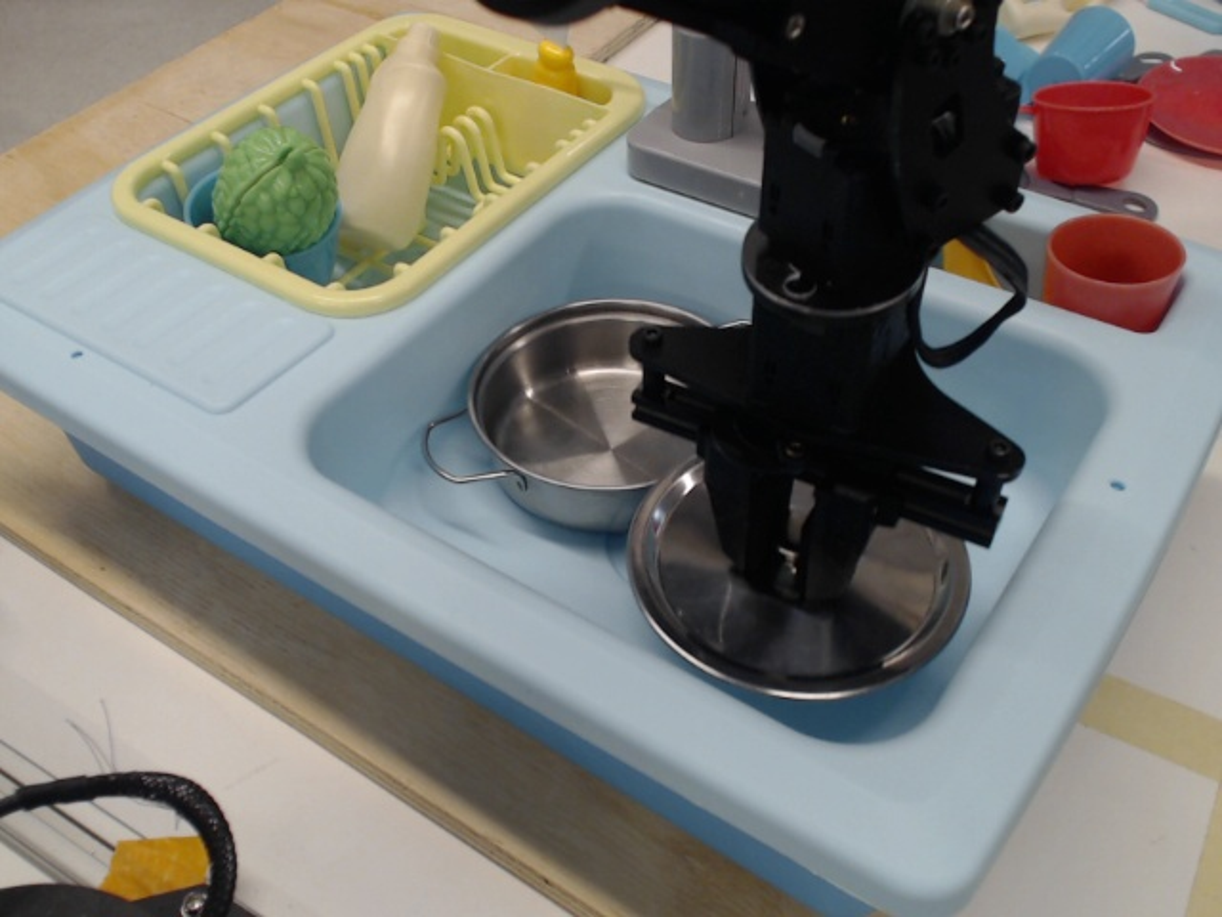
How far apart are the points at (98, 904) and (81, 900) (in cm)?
0.4
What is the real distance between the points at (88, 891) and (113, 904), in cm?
0.8
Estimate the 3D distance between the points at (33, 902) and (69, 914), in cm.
1.0
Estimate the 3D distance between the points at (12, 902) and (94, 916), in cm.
2.1
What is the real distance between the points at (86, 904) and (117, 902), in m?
0.007
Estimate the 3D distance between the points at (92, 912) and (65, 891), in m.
0.009
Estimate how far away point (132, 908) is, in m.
0.268
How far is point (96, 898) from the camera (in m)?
0.270
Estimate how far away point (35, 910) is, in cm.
26.9
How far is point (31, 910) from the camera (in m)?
0.269
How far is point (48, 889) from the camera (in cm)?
27.2
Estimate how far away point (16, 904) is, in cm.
27.0
